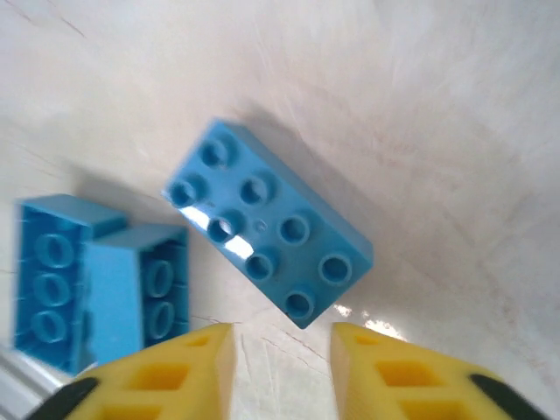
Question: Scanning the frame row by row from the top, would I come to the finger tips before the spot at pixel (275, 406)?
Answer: Yes.

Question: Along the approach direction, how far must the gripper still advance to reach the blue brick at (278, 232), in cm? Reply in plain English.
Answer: The gripper's remaining advance to be level with the blue brick at (278, 232) is 2 cm.

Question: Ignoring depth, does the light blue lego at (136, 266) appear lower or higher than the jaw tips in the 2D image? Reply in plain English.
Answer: The light blue lego at (136, 266) is higher in the 2D image.

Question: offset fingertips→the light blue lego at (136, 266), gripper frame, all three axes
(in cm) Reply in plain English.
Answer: Seen from the gripper's frame, the fingertips reach the light blue lego at (136, 266) by moving 4 cm left, 1 cm up and 2 cm forward.

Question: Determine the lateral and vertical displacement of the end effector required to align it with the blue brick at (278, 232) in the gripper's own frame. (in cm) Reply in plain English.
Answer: In the plane normal to the approach direction, the tool must move to align with the blue brick at (278, 232) by 0 cm left and 2 cm up.

